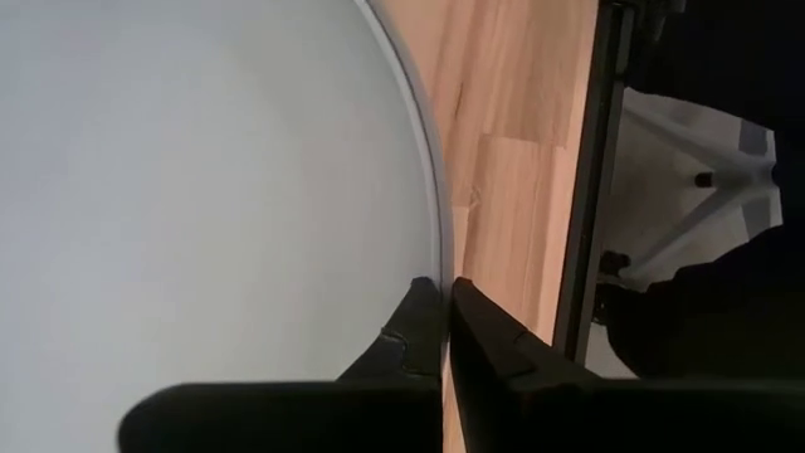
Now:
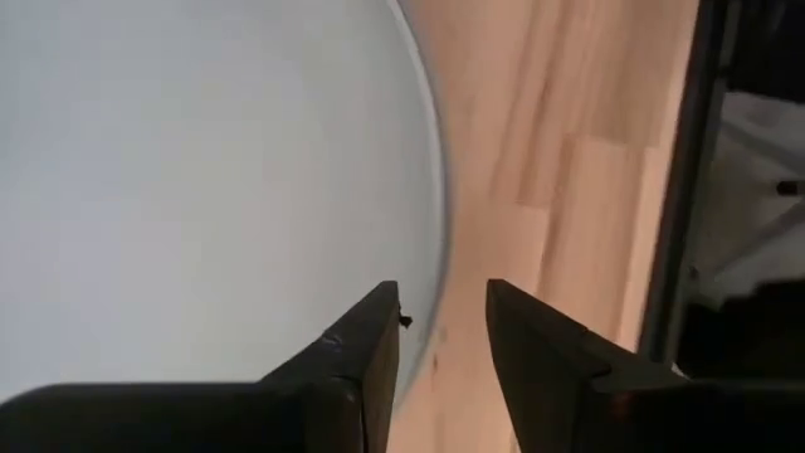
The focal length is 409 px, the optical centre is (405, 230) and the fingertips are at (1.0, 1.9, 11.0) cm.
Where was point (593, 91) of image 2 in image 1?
[505, 92]
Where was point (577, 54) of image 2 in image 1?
[490, 56]
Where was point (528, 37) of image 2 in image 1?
[444, 37]
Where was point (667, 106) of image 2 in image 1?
[572, 108]
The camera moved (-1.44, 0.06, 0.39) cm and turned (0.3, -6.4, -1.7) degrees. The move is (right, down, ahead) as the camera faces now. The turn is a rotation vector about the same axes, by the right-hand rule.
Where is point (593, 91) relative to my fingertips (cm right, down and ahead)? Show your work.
In image 1: (505, 92)
Lens distortion: small
With the camera's turn undone = (505, 92) rotated by (-0.3, 6.4, 1.7) degrees = (559, 93)
Disparity in x = 559 − 593 = -34 px
Pixels from centre = 559 − 405 = 154 px
Depth = (focal length × move right − pixels from centre × move ahead) ÷ disparity = (409 × (-1.44) − 154 × 0.39) ÷ (-34) = (-588.96 − 60.06) ÷ (-34) = -649.02 ÷ (-34) = 19.1 cm
Right of the camera = (x − centre x) × depth ÷ focal length = (593 − 405) × 19.1 ÷ 409 = 8.8 cm
Down from the camera = (y − centre y) × depth ÷ focal length = (91 − 230) × 19.1 ÷ 409 = -6.5 cm
From the fingertips = (right, down, depth) − fingertips = (8.8, -6.5, 19.1) − (1.0, 1.9, 11.0) = (7.8, -8.4, 8.1) cm
Between the fingers? no
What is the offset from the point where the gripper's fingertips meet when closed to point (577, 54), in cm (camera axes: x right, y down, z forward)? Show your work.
In image 1: (490, 56)
Lens distortion: small
With the camera's turn undone = (490, 56) rotated by (-0.3, 6.4, 1.7) degrees = (544, 57)
Disparity in x = 544 − 577 = -33 px
Pixels from centre = 544 − 405 = 139 px
Depth = (focal length × move right − pixels from centre × move ahead) ÷ disparity = (409 × (-1.44) − 139 × 0.39) ÷ (-33) = (-588.96 − 54.21) ÷ (-33) = -643.17 ÷ (-33) = 19.5 cm
Right of the camera = (x − centre x) × depth ÷ focal length = (577 − 405) × 19.5 ÷ 409 = 8.2 cm
Down from the camera = (y − centre y) × depth ÷ focal length = (54 − 230) × 19.5 ÷ 409 = -8.4 cm
From the fingertips = (right, down, depth) − fingertips = (8.2, -8.4, 19.5) − (1.0, 1.9, 11.0) = (7.2, -10.3, 8.5) cm
Between the fingers? no
